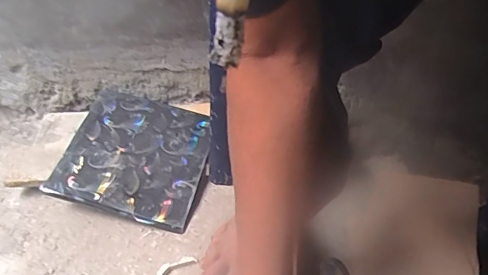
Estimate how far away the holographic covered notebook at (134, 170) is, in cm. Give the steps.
Opposite edges: (64, 152), (201, 193)
Physical size ≈ 21.5 cm
Size in pixels = √((201 - 64)² + (193 - 152)²) = 143 px
Focal length ≈ 440 px
Distance from the camera = focal length × physical size / size in pixels = 440 × 21.5 / 143 = 66.2 cm
